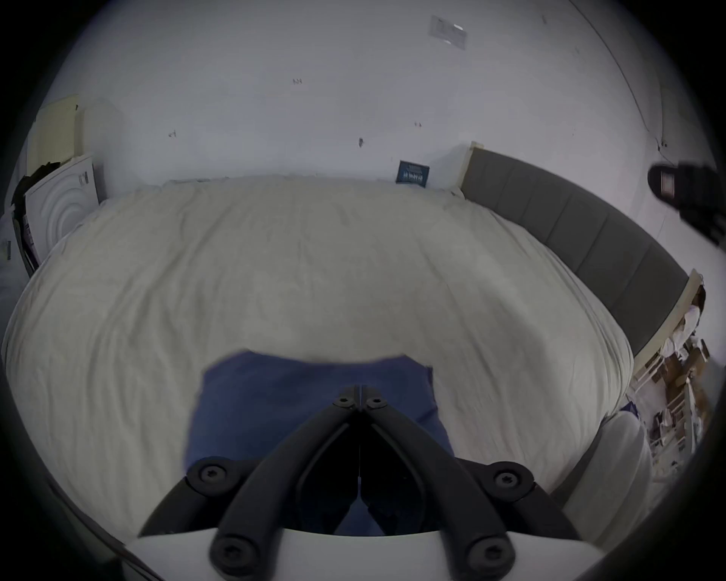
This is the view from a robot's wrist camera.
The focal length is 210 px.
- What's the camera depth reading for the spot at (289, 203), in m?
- 0.503 m
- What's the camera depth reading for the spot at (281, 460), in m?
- 0.049 m
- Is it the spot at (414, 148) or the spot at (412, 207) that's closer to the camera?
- the spot at (412, 207)
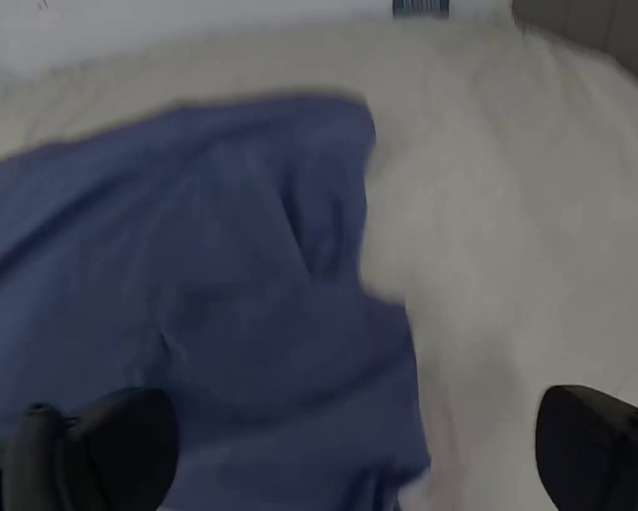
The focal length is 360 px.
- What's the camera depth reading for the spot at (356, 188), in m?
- 0.299 m
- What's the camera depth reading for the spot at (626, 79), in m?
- 0.379 m
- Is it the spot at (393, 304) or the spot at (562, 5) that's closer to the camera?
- the spot at (393, 304)
